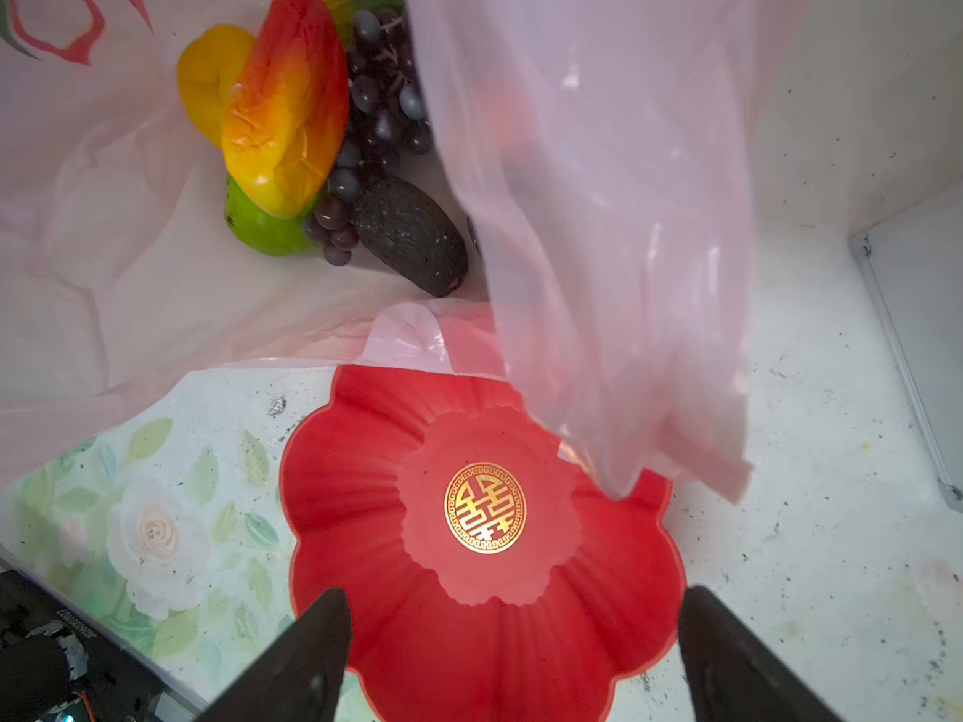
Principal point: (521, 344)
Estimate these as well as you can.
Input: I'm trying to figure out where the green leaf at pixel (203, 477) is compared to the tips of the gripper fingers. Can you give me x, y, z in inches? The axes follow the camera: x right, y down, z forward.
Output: (-10.2, 1.2, 9.9)
